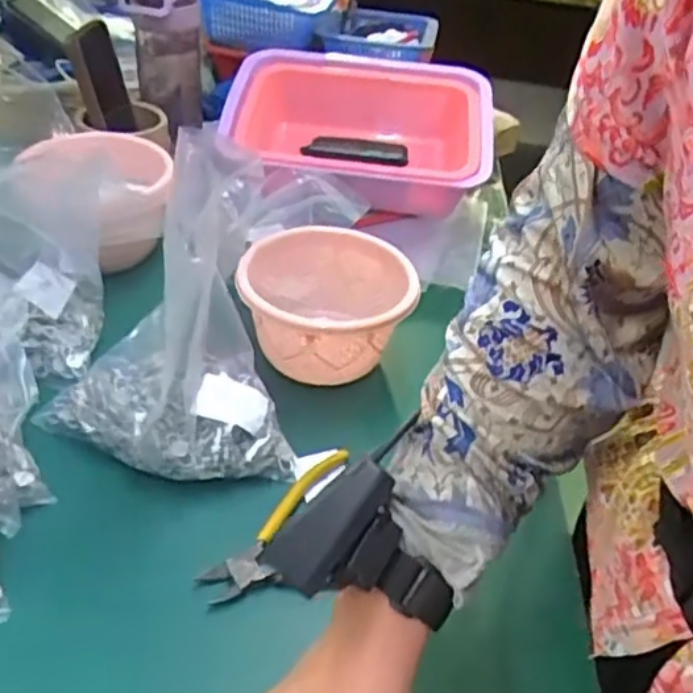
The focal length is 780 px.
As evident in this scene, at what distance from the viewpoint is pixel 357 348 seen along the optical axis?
638 mm

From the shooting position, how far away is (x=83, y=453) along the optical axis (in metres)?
0.599

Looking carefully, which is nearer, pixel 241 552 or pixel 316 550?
pixel 316 550

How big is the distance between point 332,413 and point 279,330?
0.594 feet

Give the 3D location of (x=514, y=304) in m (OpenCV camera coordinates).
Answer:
(0.082, -0.020, 0.385)

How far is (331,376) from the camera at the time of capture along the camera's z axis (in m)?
0.663

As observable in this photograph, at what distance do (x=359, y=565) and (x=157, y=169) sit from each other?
0.544 m

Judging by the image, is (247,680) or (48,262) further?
(48,262)

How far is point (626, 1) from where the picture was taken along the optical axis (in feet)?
0.923

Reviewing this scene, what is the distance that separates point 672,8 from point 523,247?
13.6 cm

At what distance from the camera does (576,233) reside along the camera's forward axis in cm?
34.5

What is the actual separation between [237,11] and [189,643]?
88.3 centimetres

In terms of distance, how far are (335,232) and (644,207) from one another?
0.416 m

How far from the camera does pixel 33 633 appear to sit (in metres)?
0.482

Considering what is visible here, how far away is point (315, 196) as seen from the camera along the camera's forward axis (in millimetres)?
729

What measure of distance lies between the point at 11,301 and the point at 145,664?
1.029 feet

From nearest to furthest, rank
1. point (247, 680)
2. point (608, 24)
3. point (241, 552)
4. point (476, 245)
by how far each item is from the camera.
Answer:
1. point (608, 24)
2. point (247, 680)
3. point (241, 552)
4. point (476, 245)

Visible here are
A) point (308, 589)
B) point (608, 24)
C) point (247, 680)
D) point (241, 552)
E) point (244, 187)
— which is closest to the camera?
point (608, 24)

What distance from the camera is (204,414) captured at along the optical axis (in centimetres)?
57.6

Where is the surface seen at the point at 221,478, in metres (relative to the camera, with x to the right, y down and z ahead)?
(-0.091, 0.096, 0.577)

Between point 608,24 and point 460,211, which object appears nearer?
point 608,24

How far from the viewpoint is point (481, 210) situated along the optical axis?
959 mm

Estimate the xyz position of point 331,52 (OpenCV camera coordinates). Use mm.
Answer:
(-20, -397, 1032)
